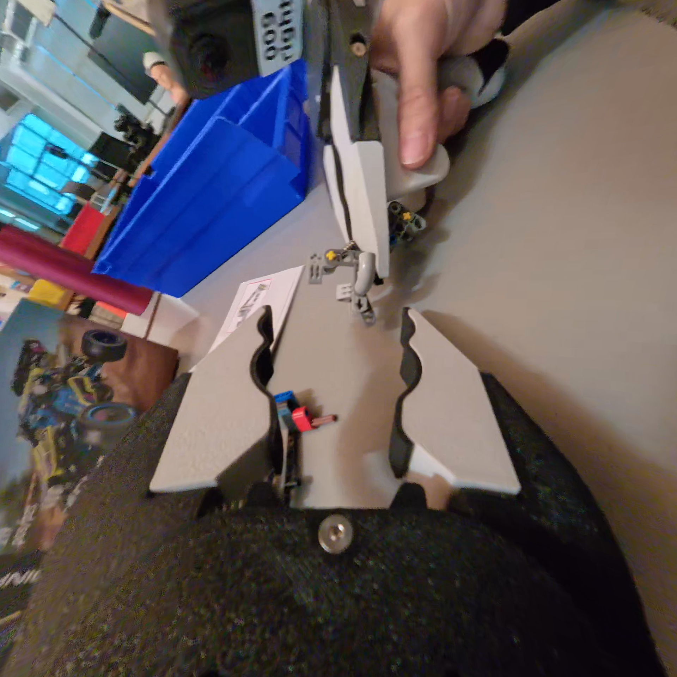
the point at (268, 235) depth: 12.9 inches
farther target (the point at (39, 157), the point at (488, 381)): The point at (39, 157)
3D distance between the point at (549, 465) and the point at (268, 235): 12.9 inches
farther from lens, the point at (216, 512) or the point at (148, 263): The point at (148, 263)
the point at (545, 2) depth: 6.4 inches
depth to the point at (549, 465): 2.6 inches
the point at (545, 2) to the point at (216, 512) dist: 11.4 inches
